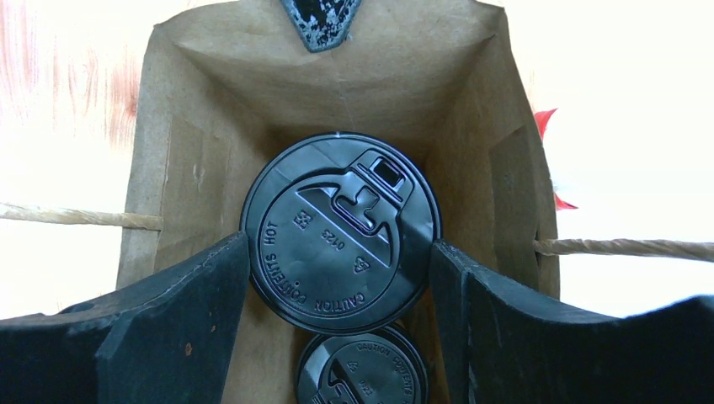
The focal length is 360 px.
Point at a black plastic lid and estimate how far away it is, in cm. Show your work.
Pixel: (340, 219)
Edge pixels: (322, 135), (363, 332)
Apparent size = sqrt((363 - 322)^2 + (332 - 135)^2) = 201 px
Physical size: about 8.1 cm
Distance = focal length * physical size / apparent size = 360 * 8.1 / 201 = 14.5 cm
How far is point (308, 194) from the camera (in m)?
0.149
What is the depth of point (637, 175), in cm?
33.7
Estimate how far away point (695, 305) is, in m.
0.036
